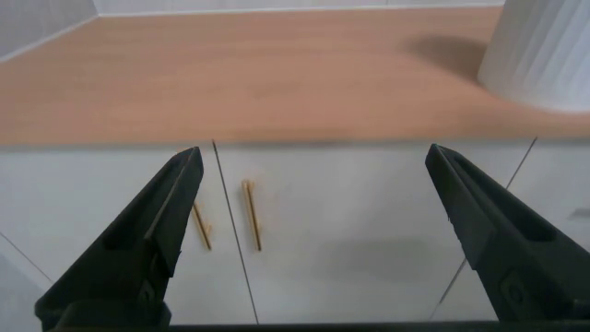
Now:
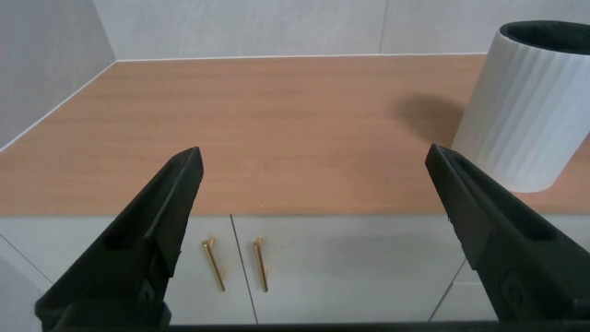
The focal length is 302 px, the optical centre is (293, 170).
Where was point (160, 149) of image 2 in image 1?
[136, 81]
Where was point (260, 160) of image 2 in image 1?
[251, 88]
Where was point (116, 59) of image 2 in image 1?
[98, 13]
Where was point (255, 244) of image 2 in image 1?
[246, 189]
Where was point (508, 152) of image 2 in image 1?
[555, 59]
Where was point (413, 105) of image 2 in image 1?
[427, 44]
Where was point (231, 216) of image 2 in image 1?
[215, 143]
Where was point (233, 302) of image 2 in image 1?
[224, 269]
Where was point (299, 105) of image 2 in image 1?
[297, 45]
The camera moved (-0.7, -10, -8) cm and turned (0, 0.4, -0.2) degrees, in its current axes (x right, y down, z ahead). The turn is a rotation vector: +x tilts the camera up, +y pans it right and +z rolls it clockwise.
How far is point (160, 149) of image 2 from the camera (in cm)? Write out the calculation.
Match in image 1: (136, 81)
Lens distortion: small
Corrected for the turn = (136, 81) rotated by (0, -0.4, 0.2) degrees = (134, 80)
Disparity in y = 80 - 149 = -69 px
Pixels from centre = 80 - 170 = -90 px
Depth = (focal length * move down - pixels from centre * move ahead) / disparity = (302 * (-10) - (-90) * (-8)) / (-69) = (-3020 - 720) / (-69) = -3740 / (-69) = 54.2 cm
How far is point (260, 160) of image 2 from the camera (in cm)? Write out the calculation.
Match in image 1: (251, 88)
Lens distortion: small
Corrected for the turn = (251, 88) rotated by (0, -0.4, 0.2) degrees = (249, 88)
Disparity in y = 88 - 160 = -72 px
Pixels from centre = 88 - 170 = -82 px
Depth = (focal length * move down - pixels from centre * move ahead) / disparity = (302 * (-10) - (-82) * (-8)) / (-72) = (-3020 - 656) / (-72) = -3676 / (-72) = 51.1 cm
